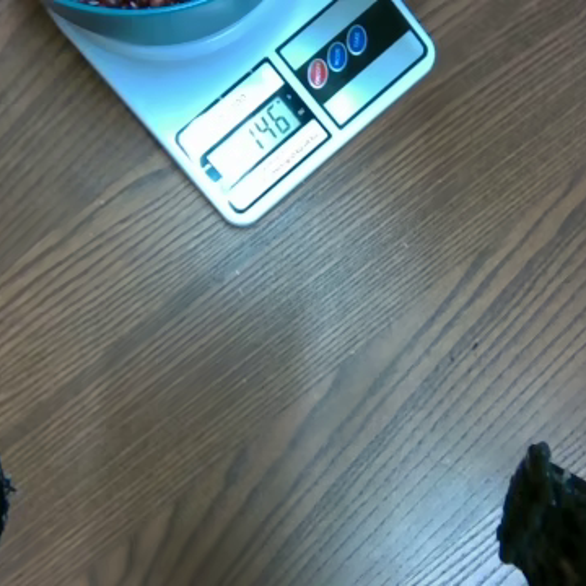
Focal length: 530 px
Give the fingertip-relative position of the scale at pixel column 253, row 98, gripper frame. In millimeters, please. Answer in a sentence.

Move the gripper 6 mm to the left, 42 mm up and 234 mm forward.

